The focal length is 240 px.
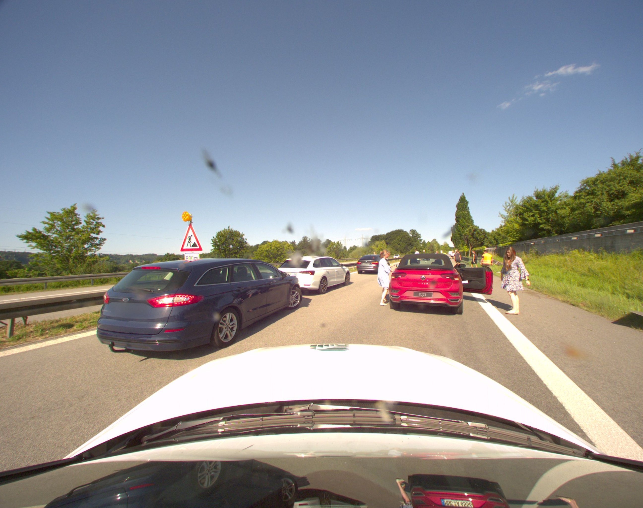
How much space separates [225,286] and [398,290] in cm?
404

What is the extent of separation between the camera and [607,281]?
9.96 metres

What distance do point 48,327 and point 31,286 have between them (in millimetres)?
15775

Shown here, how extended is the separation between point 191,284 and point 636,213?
2184cm

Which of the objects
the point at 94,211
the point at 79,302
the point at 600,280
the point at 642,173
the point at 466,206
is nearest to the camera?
the point at 79,302

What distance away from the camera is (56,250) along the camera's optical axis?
18747 mm

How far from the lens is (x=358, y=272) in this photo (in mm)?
18237

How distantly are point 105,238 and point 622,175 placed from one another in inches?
1494

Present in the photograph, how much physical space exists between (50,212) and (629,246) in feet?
122

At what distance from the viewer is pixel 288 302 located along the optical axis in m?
6.41

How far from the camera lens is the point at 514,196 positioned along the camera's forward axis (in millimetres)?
34593

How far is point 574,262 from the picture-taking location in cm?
1342

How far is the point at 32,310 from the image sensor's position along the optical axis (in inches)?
180

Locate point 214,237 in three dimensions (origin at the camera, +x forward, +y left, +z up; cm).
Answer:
(3711, 1726, 227)

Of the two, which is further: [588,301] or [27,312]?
[588,301]

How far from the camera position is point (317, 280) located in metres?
8.92

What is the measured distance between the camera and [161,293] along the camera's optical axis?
11.3ft

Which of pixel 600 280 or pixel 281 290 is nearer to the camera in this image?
pixel 281 290

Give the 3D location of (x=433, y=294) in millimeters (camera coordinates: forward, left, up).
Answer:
(5718, -2541, -982)

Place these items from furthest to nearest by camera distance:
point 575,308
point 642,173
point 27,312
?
1. point 642,173
2. point 575,308
3. point 27,312

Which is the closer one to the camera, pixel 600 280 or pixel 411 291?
pixel 411 291

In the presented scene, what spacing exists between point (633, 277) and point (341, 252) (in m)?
68.8

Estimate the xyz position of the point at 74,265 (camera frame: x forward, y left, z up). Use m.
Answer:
(17.55, 18.39, -0.92)
